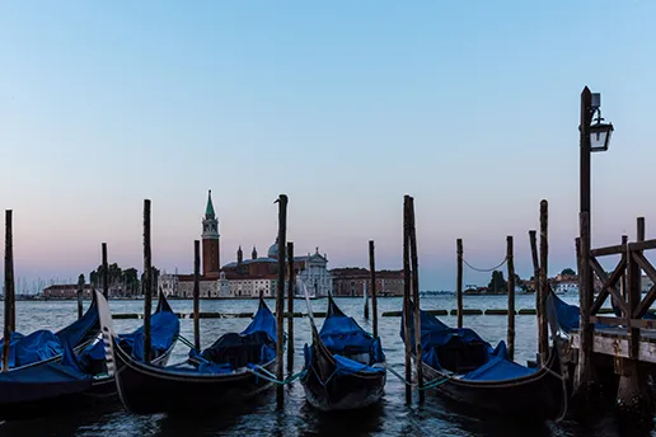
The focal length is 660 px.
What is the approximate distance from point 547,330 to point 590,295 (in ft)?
7.58

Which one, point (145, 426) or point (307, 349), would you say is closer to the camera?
point (145, 426)

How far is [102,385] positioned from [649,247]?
6.65 meters

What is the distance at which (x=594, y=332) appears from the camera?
7.52 m

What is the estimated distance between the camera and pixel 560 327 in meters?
10.1

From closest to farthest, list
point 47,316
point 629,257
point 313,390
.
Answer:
1. point 629,257
2. point 313,390
3. point 47,316

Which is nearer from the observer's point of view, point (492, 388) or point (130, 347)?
point (492, 388)

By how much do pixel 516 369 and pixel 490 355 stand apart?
2.46m

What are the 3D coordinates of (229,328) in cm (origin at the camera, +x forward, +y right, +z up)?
(3893, -595, -666)

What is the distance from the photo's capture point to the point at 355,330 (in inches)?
441

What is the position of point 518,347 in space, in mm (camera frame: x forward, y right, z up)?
(22509, 6401, -4397)

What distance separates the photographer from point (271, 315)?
12255 mm

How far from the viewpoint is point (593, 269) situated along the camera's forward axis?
7391 mm

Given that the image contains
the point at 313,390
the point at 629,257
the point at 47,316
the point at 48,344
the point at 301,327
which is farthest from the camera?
the point at 47,316

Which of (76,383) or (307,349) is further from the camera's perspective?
(307,349)

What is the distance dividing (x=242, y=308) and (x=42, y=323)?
33.0m

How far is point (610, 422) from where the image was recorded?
7662 millimetres

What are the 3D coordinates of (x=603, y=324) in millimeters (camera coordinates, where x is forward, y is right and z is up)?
(8115, 3308, -1294)

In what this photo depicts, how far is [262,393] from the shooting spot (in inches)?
384

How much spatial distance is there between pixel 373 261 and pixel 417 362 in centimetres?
683

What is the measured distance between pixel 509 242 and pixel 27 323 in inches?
1672

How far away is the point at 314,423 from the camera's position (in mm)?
8181

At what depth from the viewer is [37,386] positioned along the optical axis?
6974 mm
